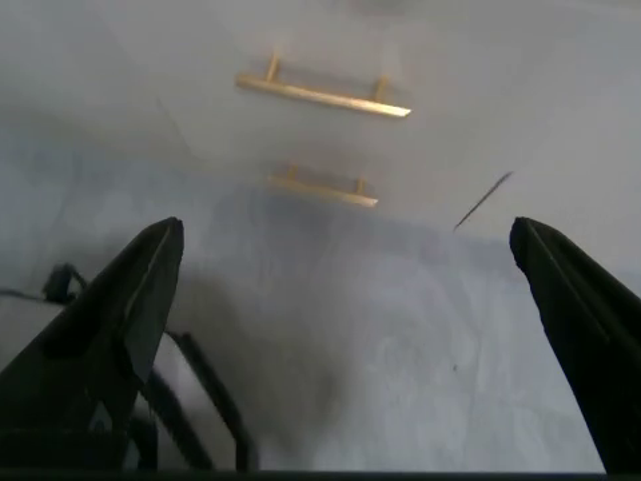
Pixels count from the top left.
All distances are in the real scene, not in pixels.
The spot at pixel (x=261, y=360) and the spot at pixel (x=377, y=173) sit about 36 centimetres from each other.
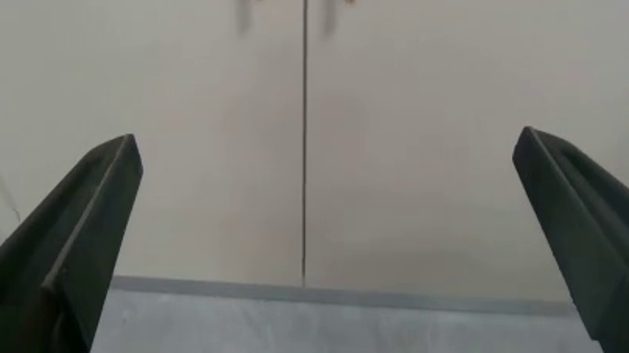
The spot at pixel (x=238, y=241) and the spot at pixel (x=357, y=346) sit about 26 centimetres from each other.
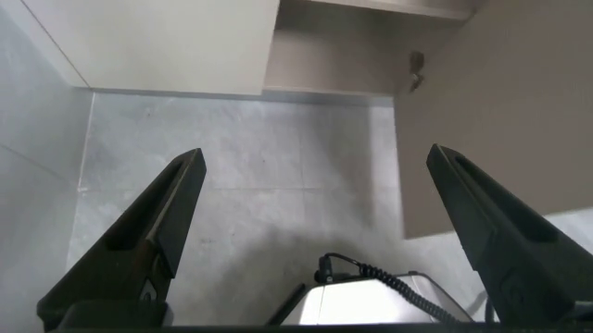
The spot at pixel (x=64, y=57) and the spot at pixel (x=6, y=126) sit about 17 centimetres from each other.
